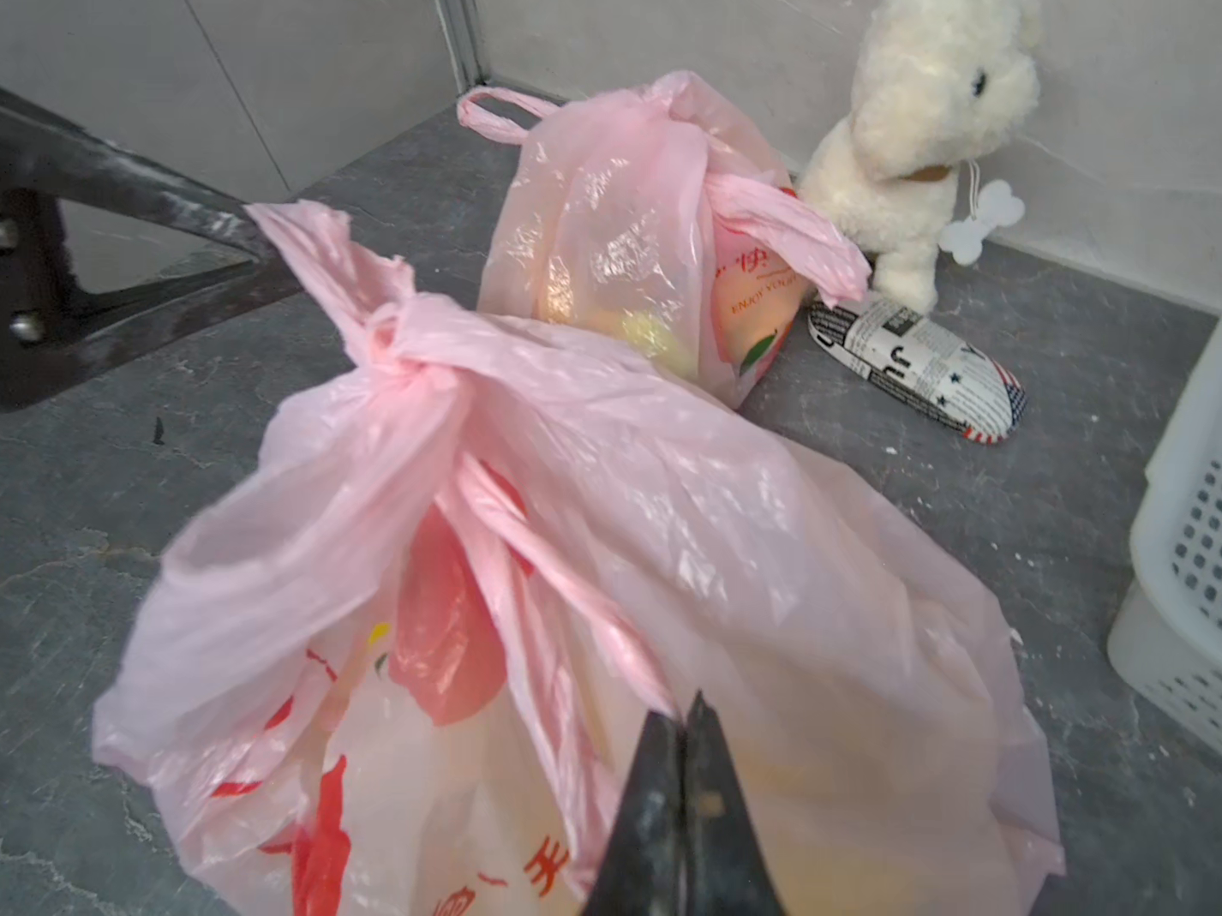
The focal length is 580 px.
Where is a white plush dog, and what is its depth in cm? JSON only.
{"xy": [948, 74], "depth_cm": 31.8}
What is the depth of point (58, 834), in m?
0.26
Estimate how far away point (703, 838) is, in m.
0.07
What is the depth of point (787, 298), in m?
0.38
